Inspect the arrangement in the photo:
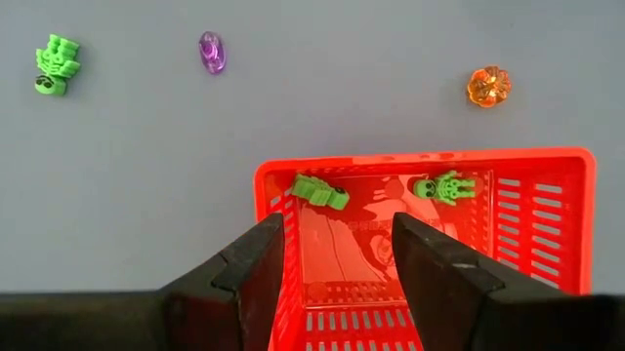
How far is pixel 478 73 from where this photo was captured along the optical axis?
0.189 meters

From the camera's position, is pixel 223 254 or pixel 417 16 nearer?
pixel 223 254

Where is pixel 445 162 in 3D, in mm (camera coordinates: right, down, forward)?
(61, -6, 144)

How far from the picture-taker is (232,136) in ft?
0.653

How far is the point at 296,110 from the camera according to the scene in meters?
0.198

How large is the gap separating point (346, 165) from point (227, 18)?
125mm

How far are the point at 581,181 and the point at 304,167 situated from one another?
127 millimetres

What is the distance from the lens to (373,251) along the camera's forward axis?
20.1 centimetres

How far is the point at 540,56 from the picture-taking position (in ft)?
0.636

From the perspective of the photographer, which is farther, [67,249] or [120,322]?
[67,249]

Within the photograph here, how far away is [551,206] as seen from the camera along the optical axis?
15.7cm

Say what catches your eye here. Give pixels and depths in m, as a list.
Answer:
- red tray (576, 195): 0.145 m

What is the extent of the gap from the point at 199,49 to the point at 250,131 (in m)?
0.059

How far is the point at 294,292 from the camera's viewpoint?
0.188m

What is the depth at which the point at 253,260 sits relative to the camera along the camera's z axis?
6.8 centimetres

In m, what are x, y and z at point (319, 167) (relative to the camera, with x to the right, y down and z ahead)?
(0.004, -0.003, 0.141)

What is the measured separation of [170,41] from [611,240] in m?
0.308
